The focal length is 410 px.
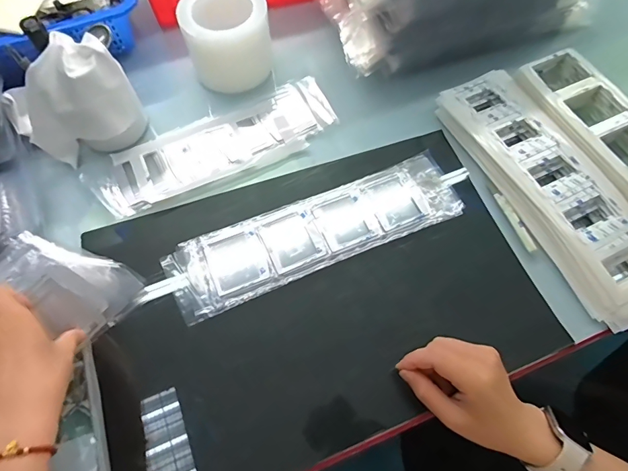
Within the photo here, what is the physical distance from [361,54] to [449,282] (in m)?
0.303

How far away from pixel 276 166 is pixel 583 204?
36.3cm

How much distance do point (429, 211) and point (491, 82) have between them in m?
0.208

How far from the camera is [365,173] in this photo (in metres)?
0.504

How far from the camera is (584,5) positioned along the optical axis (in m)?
0.593

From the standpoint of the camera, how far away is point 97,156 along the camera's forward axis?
1.665ft

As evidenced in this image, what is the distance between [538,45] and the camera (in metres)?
0.625

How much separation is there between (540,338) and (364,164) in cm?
27.7

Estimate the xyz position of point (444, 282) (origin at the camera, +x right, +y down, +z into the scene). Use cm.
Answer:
(14.7, 5.3, 45.9)

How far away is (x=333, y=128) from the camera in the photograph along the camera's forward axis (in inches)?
29.31

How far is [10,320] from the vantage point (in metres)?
0.322

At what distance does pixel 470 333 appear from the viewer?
1.442 ft

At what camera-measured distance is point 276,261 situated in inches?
17.56

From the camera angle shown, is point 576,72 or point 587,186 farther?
point 576,72

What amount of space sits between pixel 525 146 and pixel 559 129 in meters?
0.055

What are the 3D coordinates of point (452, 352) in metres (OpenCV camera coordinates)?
(0.120, 0.102, 0.353)

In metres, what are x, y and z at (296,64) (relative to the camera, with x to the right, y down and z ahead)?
(-0.030, -0.301, 0.711)

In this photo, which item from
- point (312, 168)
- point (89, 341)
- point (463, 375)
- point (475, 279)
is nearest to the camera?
point (463, 375)

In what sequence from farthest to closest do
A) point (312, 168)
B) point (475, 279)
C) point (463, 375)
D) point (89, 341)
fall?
point (312, 168) → point (475, 279) → point (89, 341) → point (463, 375)

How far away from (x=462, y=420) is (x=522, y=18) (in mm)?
537

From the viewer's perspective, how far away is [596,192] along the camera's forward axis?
468 mm

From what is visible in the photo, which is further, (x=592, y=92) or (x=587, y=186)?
(x=592, y=92)

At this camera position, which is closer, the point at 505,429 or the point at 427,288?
the point at 505,429
